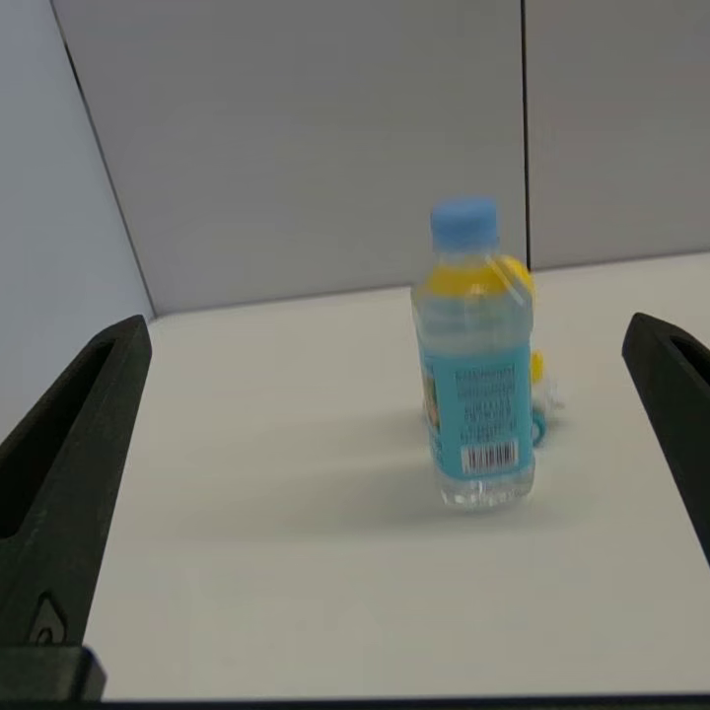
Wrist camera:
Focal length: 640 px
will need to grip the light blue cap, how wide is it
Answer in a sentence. The light blue cap is roughly 32 millimeters across.
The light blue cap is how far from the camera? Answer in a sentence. The light blue cap is at a depth of 302 millimeters.
